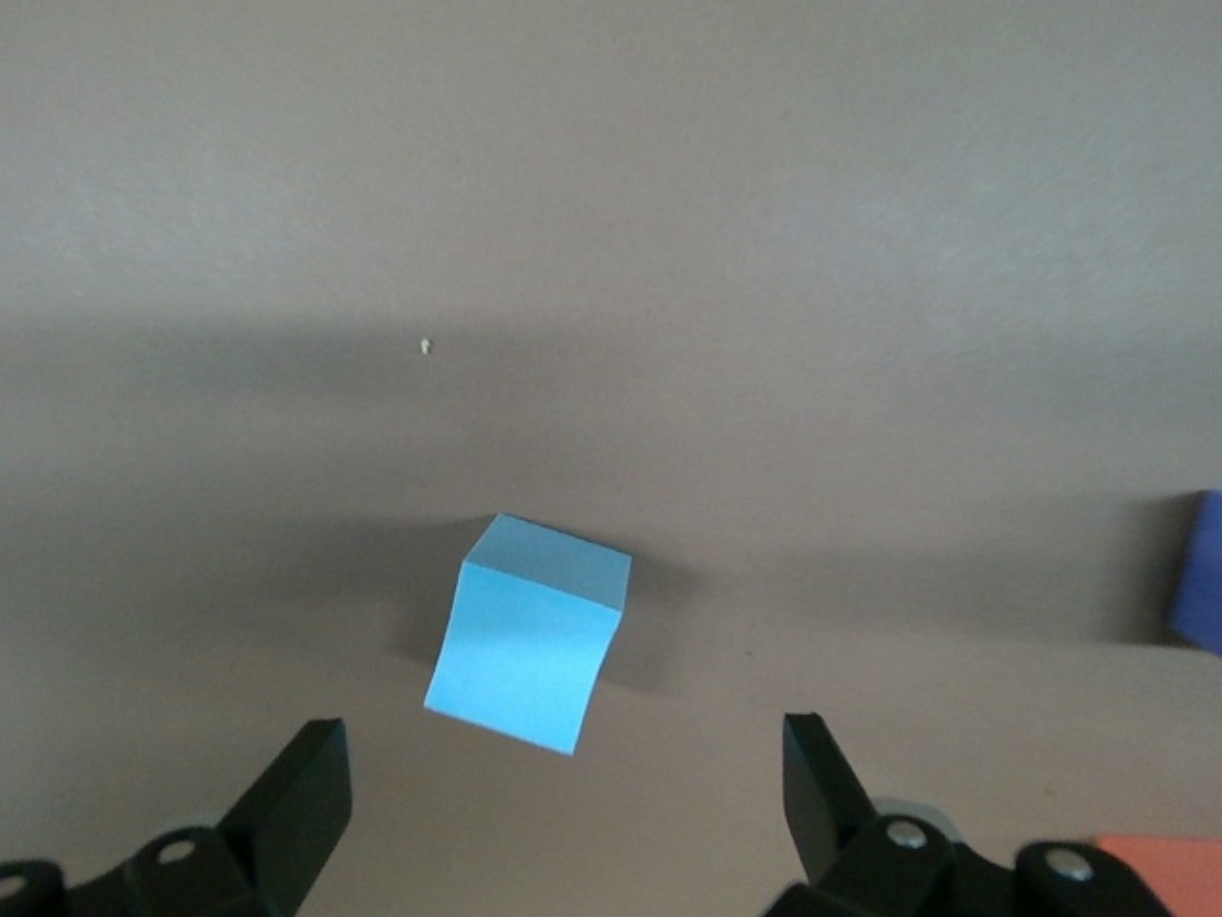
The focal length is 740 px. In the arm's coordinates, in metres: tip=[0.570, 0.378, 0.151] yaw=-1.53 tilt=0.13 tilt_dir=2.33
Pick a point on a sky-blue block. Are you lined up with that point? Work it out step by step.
Sky-blue block: at (541, 593)
Spot straight below the gripper: (622, 527)
Offset right in the image ~ -0.023 m
Offset up in the image ~ -0.004 m
Image right, in the arm's axes = (cos(yaw), sin(yaw)) = (cos(-1.53), sin(-1.53)) = (0.041, -0.999)
Image up, in the arm's axes = (-sin(yaw), cos(yaw)) = (0.999, 0.041)
Move = offset right * image right + offset up * image up = -0.023 * (0.041, -0.999) + (-0.004) * (0.999, 0.041) = (-0.005, 0.023) m
Target = tip + move = (0.570, 0.378) + (-0.005, 0.023) = (0.565, 0.401) m
Distance to move = sqrt((-0.005)**2 + 0.023**2) = 0.024 m
Lined up (within 0.02 m)? 0.024 >= 0.02, so no
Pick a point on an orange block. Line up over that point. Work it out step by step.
Orange block: at (1180, 868)
Spot straight below the gripper: (622, 527)
Offset right in the image ~ 0.246 m
Offset up in the image ~ -0.153 m
Image right, in the arm's axes = (cos(yaw), sin(yaw)) = (cos(-1.53), sin(-1.53)) = (0.041, -0.999)
Image up, in the arm's axes = (-sin(yaw), cos(yaw)) = (0.999, 0.041)
Move = offset right * image right + offset up * image up = 0.246 * (0.041, -0.999) + (-0.153) * (0.999, 0.041) = (-0.143, -0.252) m
Target = tip + move = (0.570, 0.378) + (-0.143, -0.252) = (0.427, 0.126) m
Distance to move = sqrt((-0.143)**2 + (-0.252)**2) = 0.290 m
Already lined up (within 0.02 m)? 0.290 >= 0.02, so no
